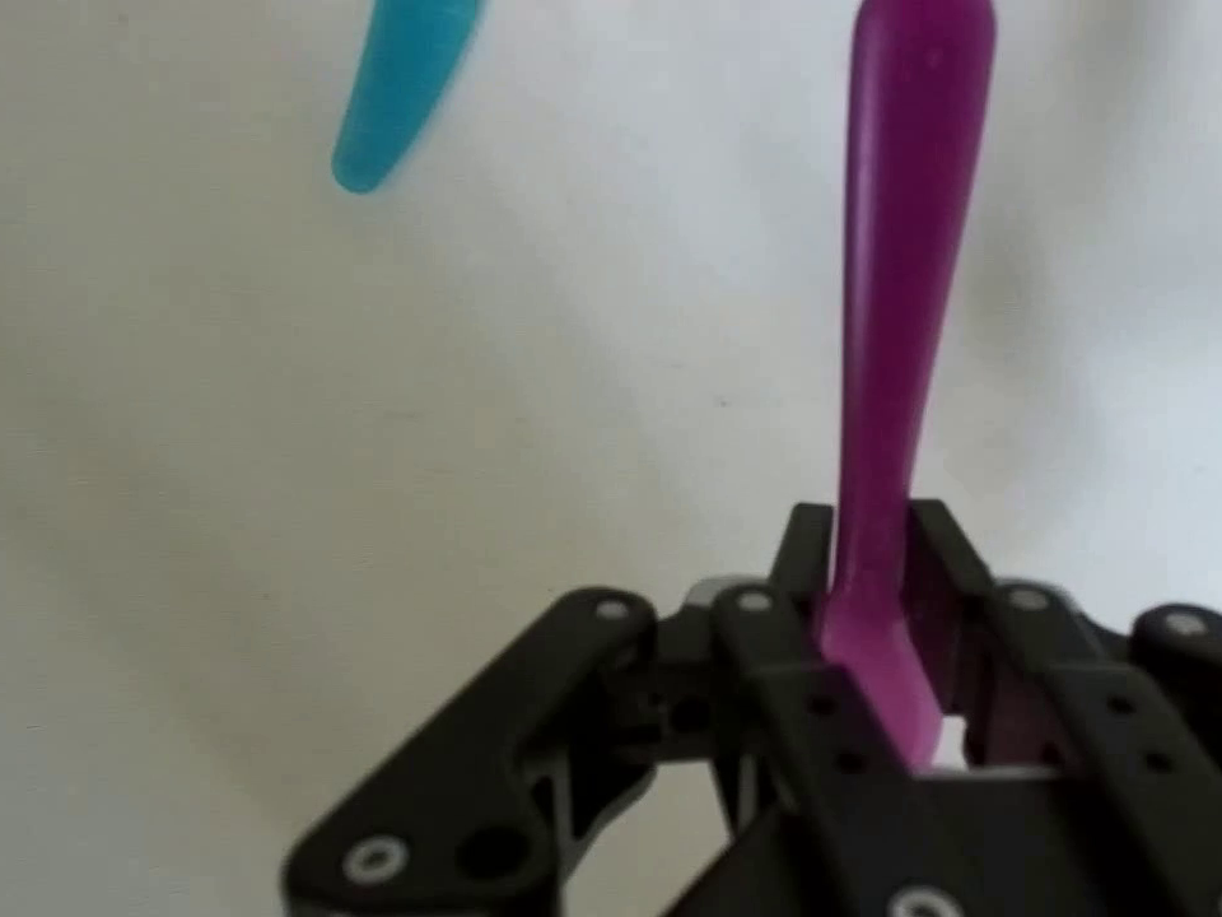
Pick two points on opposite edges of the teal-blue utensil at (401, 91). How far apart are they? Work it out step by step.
True size ≈ 2.0 cm
Endpoints: (354, 79), (440, 102)
Apparent size = √((440 - 354)² + (102 - 79)²) = 89 px
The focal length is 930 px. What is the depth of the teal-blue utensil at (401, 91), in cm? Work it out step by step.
Depth = focal length × true size / apparent size = 930 × 2.0 / 89 = 20.9 cm
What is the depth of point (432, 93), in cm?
22.1
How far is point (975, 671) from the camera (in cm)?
13.2
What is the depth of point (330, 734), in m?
0.297
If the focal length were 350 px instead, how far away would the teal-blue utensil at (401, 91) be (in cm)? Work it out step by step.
Depth = focal length × true size / apparent size = 350 × 2.0 / 89 = 7.9 cm
